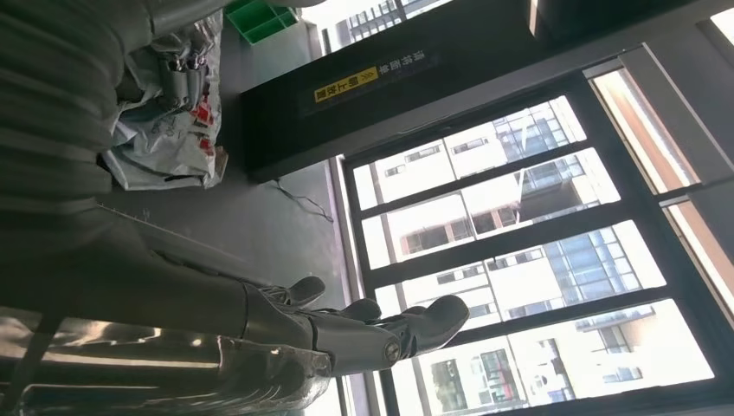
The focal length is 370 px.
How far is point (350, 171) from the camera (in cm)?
390.1
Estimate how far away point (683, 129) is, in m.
2.69
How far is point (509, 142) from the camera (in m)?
3.32
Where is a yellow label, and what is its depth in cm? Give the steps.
Position in the image: (368, 75)
Edges: (314, 97), (378, 71)
Apparent span = sqrt((378 - 314)**2 + (97 - 71)**2) = 69 px
True span ~ 9.4 cm
Distance from the camera = focal length * true span / apparent span = 370 * 9.4 / 69 = 50.4 cm
